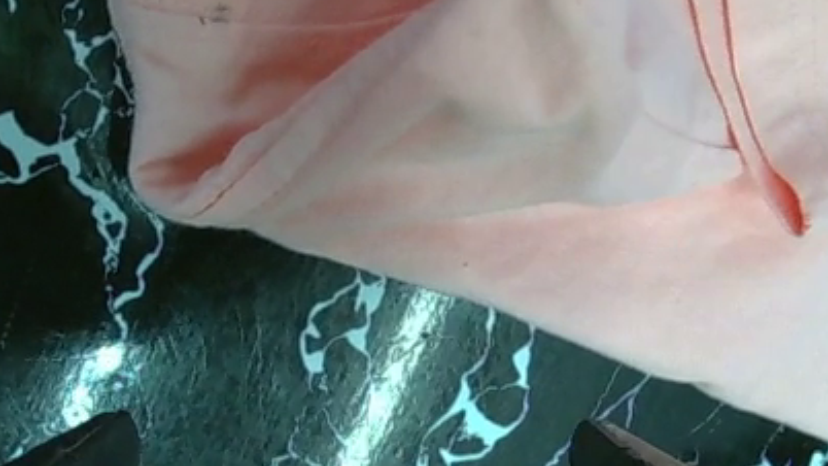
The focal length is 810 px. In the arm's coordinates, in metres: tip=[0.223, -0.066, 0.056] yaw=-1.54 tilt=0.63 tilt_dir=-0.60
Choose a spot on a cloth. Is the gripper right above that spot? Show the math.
Cloth: pixel (670, 97)
Going straight down, the gripper lands at: (274, 349)
Offset right in the picture ≈ 0.103 m
Offset up in the picture ≈ 0.056 m
Picture right, in the arm's axes = (cos(yaw), sin(yaw)) = (cos(-1.54), sin(-1.54)) = (0.031, -1.000)
Picture up, in the arm's axes = (-sin(yaw), cos(yaw)) = (1.000, 0.031)
Move = offset right * picture right + offset up * picture up = 0.103 * (0.031, -1.000) + 0.056 * (1.000, 0.031) = (0.059, -0.101) m
Target = tip + move = (0.223, -0.066) + (0.059, -0.101) = (0.282, -0.167) m
Distance to move = sqrt(0.059^2 + (-0.101)^2) = 0.117 m
Lined up (within 0.02 m)? 0.117 >= 0.02, so no
